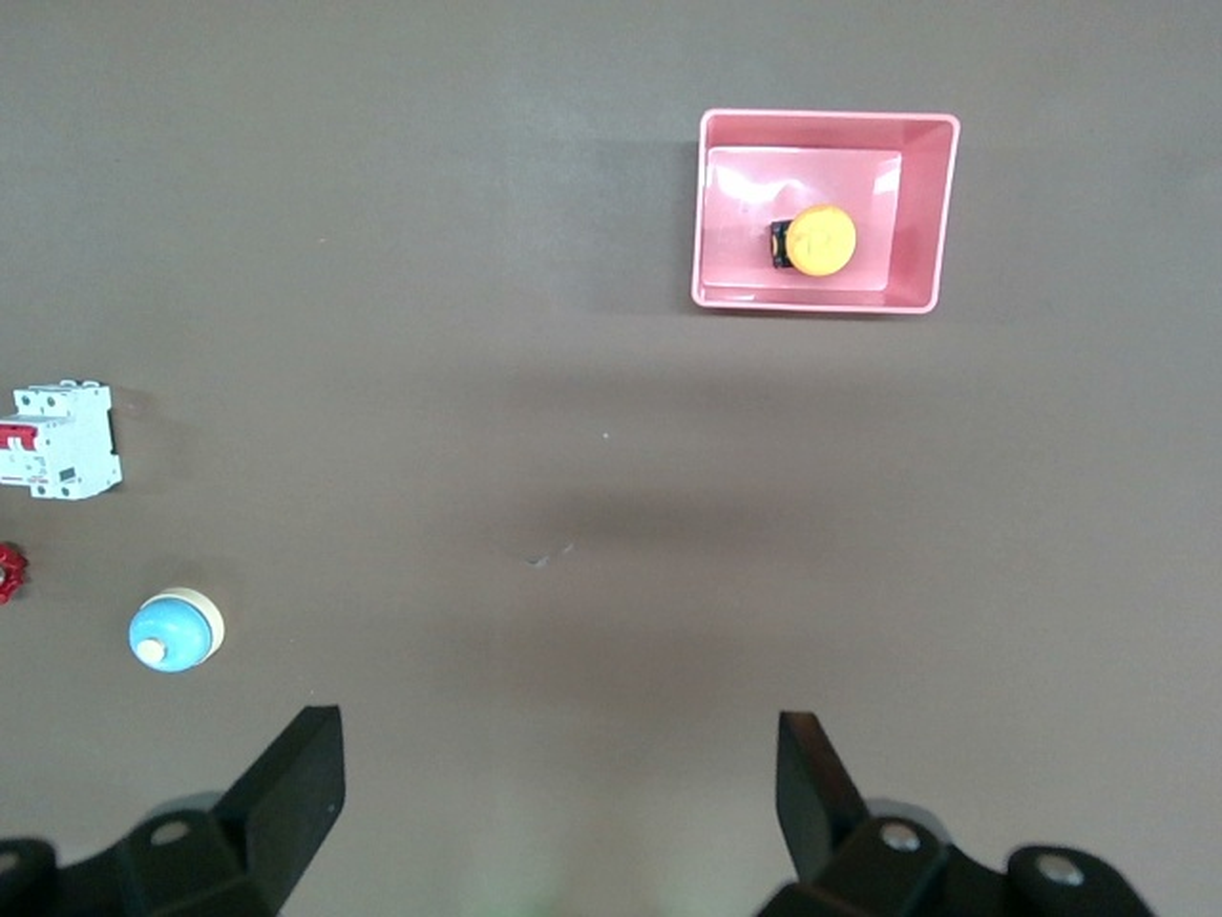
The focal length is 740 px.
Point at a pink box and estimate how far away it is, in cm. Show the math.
Position in the image: (770, 163)
Edges: (698, 206), (946, 215)
Size in the image = √((946 - 698)² + (215 - 206)²) = 248 px
True size ≈ 15.4 cm
Depth = focal length × true size / size in the image = 740 × 15.4 / 248 = 46.0 cm
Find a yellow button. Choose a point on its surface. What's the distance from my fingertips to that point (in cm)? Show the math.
Where the fingertips would meet: at (567, 730), depth ≈ 16.4 cm
Yellow button: at (821, 237), depth ≈ 41.5 cm
Ahead = object depth - fingertip depth = 41.5 - 16.4 = 25.1 cm
Right of the fingertips ≈ 12.7 cm
Down from the fingertips ≈ -18.6 cm
Distance = √(ahead² + right² + down²) = √(25.1² + 12.7² + (-18.6)²) = 33.7 cm
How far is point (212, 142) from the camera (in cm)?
49.4
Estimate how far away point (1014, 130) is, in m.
0.47
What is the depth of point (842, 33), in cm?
46.1
